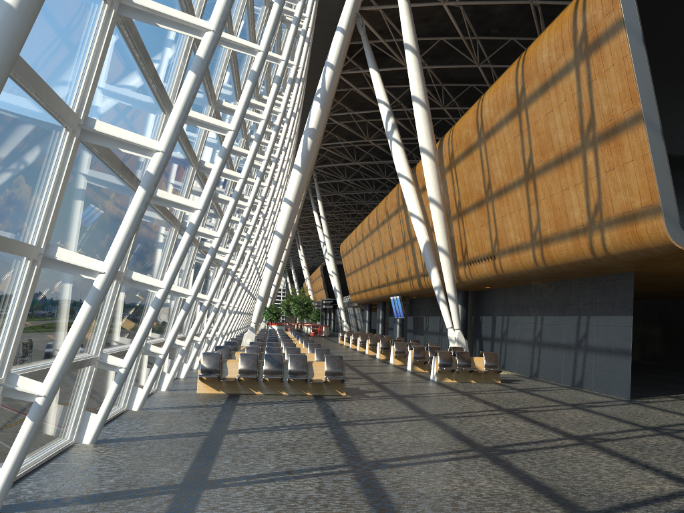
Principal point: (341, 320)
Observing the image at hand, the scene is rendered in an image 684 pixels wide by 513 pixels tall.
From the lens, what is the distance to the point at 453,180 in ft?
64.3

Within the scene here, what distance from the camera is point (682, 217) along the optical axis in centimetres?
1885

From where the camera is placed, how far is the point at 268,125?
21.2 metres

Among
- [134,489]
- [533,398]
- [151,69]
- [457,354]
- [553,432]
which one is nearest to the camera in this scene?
[134,489]

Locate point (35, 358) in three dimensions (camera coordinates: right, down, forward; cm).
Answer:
(-292, 36, 561)

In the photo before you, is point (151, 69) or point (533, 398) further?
point (533, 398)

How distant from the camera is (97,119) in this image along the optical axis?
17.9ft

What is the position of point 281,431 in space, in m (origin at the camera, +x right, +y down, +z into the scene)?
(-0.89, 1.65, 8.71)

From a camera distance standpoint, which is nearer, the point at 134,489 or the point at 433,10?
the point at 134,489

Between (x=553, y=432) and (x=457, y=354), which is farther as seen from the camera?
(x=457, y=354)

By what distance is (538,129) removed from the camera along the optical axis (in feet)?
44.2

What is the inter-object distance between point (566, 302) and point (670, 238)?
7051 millimetres

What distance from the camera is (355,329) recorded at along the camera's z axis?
205 ft

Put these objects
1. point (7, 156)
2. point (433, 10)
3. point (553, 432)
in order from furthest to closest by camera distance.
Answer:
point (433, 10), point (553, 432), point (7, 156)

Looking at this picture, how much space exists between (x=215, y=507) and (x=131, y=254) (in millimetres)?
3864

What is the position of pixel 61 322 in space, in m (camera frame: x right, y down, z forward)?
(-2.87, 0.02, 6.03)

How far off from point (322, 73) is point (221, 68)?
31.5ft

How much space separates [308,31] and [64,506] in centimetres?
1438

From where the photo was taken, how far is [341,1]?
22.9 metres

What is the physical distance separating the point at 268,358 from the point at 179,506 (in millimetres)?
7912

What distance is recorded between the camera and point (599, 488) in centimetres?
619

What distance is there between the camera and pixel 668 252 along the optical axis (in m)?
10.5

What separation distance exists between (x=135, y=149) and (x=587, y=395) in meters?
12.7
